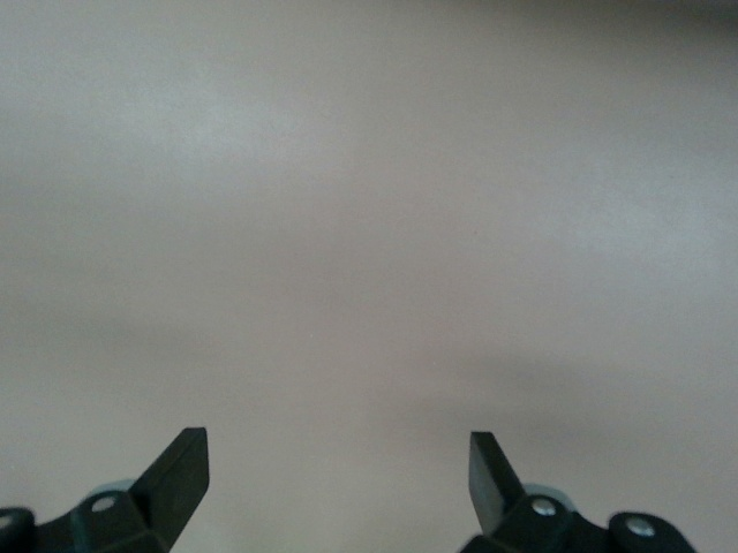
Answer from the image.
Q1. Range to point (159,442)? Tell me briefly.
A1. Close to 57.9 cm.

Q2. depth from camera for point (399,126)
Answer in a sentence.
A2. It's roughly 52.7 cm from the lens.

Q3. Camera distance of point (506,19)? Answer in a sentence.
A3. It's 51.1 cm away.

